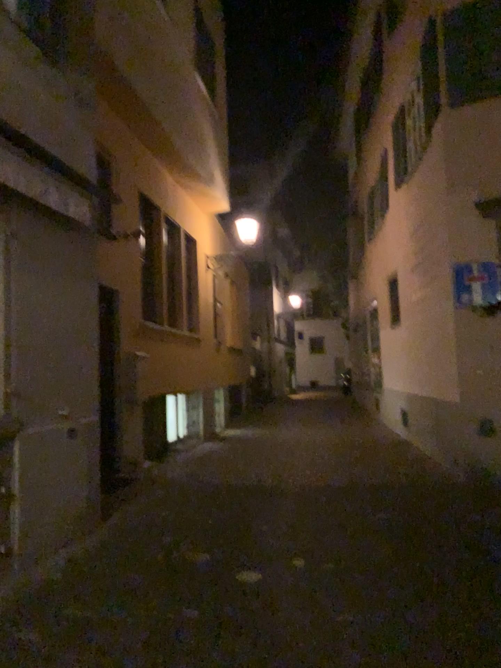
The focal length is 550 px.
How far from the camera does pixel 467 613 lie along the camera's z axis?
323 centimetres

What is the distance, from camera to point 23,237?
4.20 metres

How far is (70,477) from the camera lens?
4641 millimetres

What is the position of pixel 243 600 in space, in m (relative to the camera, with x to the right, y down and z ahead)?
(-0.04, 1.73, 3.48)

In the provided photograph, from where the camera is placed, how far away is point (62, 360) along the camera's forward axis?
184 inches

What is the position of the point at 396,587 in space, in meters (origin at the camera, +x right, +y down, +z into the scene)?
(0.97, 1.71, 3.60)

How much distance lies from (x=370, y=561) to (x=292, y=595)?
0.81 metres

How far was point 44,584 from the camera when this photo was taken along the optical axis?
364 cm

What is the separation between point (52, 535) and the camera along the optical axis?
169 inches

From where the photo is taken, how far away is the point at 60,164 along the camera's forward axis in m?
4.45

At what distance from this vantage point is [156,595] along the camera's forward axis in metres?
3.53

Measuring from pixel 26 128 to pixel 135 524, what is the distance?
3480mm

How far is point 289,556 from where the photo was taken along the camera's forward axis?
4.21 meters

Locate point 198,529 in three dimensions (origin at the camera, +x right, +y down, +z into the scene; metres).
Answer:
(-0.45, 1.79, 4.84)
